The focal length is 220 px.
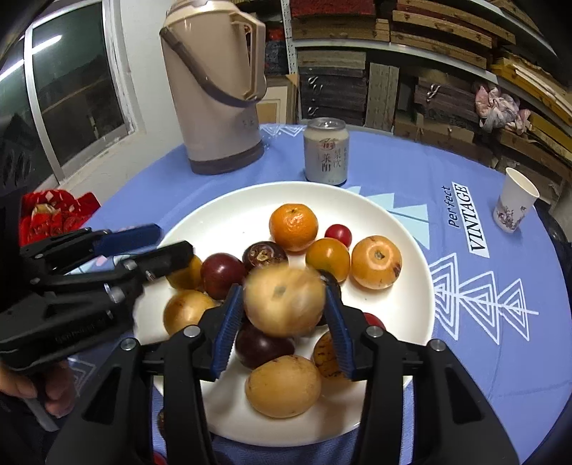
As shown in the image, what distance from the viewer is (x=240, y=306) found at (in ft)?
0.35

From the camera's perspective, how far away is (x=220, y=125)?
31.8cm

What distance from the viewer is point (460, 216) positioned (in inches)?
9.46

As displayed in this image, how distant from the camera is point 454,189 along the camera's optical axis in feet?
0.93

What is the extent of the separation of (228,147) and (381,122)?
3.452 feet

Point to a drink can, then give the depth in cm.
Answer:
(326, 150), 26.8 cm

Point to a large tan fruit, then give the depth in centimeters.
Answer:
(284, 300), 9.9 centimeters

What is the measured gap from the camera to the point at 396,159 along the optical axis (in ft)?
1.17

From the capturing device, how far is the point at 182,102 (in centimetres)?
29.0

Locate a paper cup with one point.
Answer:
(515, 200)

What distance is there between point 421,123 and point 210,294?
1.24 m

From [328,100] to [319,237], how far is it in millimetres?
1168

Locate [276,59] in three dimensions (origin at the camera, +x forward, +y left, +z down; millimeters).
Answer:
(1021, 34, -1073)

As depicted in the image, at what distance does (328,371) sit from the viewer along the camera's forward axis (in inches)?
4.38

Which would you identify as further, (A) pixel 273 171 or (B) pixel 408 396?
(A) pixel 273 171

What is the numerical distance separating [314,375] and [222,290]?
94mm

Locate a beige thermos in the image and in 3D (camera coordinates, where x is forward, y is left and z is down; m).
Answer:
(218, 82), at (0.267, 0.098, -0.233)

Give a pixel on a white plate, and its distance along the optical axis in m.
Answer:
(236, 211), 0.252 m

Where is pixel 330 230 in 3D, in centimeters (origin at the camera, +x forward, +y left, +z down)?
(20.4, -4.6, -0.5)

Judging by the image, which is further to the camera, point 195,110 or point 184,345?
point 195,110

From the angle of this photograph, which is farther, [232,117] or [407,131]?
[407,131]

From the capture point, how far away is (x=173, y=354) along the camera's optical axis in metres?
0.06
